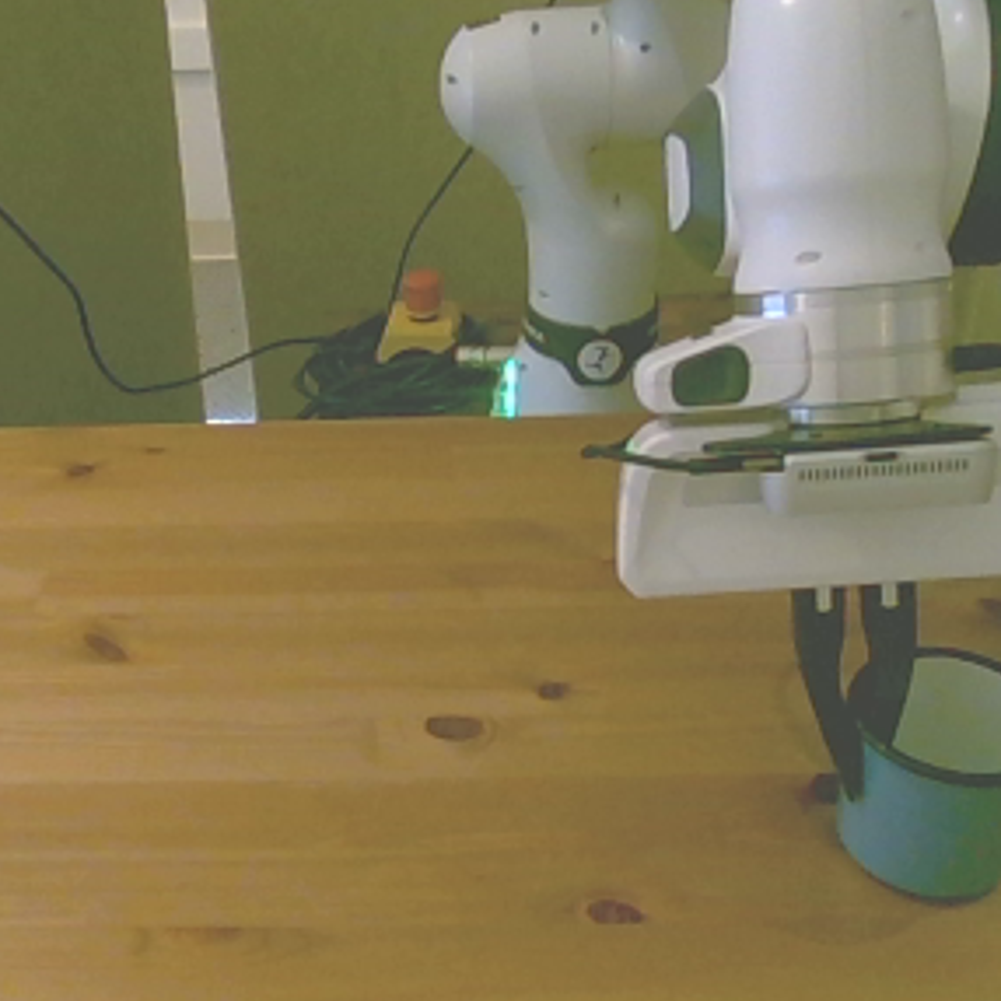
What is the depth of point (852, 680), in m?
0.594
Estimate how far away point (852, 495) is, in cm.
57.2
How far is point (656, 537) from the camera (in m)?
0.586
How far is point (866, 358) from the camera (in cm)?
53.6
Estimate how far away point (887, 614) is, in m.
0.587
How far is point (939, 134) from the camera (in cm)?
53.3
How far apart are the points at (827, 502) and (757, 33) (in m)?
0.190
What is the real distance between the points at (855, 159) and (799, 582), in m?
0.177
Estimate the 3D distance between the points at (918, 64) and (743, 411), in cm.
14.5
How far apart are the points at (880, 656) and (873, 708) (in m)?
0.024
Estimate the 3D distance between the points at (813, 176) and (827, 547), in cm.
15.3
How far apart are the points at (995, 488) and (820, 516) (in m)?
0.070
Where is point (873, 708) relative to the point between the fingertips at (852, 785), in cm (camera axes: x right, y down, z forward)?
0.3, -3.7, -1.9
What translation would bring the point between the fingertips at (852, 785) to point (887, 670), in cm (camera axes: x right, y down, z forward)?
0.7, -5.4, -2.3
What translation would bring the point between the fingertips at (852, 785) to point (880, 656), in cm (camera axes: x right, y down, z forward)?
0.4, -6.0, -2.3
